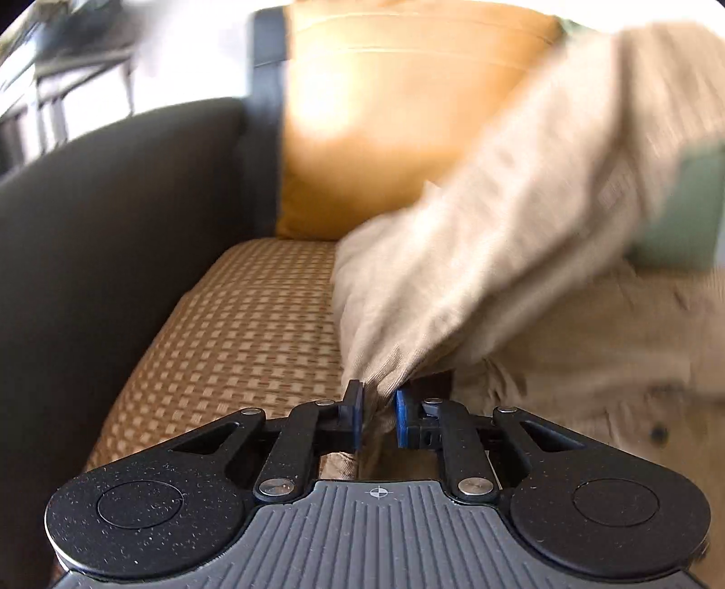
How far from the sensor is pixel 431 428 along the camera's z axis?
0.094 meters

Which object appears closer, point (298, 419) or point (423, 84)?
point (298, 419)

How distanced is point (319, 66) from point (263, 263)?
29.5cm

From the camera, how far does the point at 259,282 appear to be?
1.336 feet

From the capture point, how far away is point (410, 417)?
0.102 m

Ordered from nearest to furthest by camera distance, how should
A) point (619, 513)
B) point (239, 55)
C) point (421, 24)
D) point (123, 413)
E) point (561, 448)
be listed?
point (619, 513) < point (561, 448) < point (123, 413) < point (421, 24) < point (239, 55)

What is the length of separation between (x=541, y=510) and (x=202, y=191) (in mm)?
497

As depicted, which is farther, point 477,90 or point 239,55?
point 239,55

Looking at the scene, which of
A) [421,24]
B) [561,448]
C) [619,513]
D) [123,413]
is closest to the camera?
[619,513]

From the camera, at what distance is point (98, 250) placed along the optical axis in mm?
253

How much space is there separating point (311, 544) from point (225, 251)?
0.491 meters

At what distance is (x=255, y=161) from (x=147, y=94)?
536 millimetres

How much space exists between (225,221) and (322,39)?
31.2 centimetres

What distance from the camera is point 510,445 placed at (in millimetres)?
75

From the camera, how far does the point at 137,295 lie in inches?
12.00

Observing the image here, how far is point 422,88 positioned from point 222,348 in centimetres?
40.1

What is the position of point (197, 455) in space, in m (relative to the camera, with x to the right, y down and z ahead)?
(-0.041, 0.034, 0.065)

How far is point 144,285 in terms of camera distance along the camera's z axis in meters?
0.314

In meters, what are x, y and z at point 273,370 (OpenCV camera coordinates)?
(-0.089, 0.057, 0.289)

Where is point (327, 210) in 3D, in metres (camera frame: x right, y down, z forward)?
(-0.066, -0.141, 0.479)

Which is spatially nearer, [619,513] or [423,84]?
[619,513]

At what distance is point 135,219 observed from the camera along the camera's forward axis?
303mm
